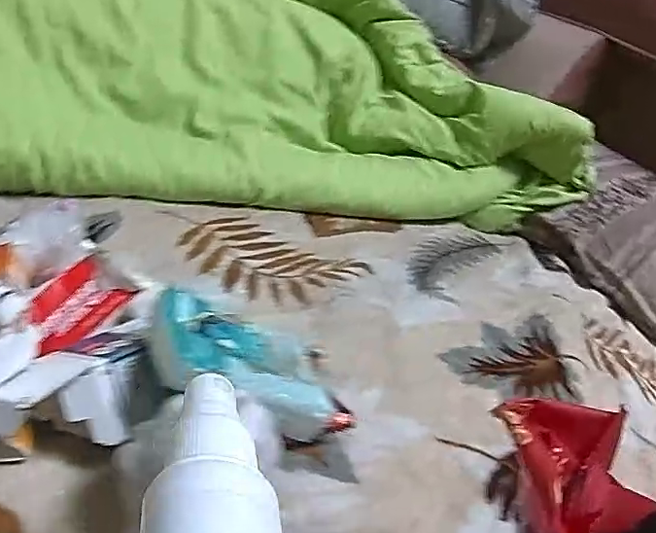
The spot at pixel column 300, row 370 has a depth from the camera of 0.25 meters.
Measured from the camera, the spot at pixel column 591, row 28 sits behind the spot at pixel column 86, row 374 by 0.72 meters.
From the look of it, the spot at pixel column 251, row 232 is 0.50 meters from the camera.
Checking the spot at pixel column 516, row 71 against the spot at pixel column 59, row 428, the one with less depth is the spot at pixel column 59, row 428.
The spot at pixel column 258, row 98 appears at a camera distance of 0.64 meters.
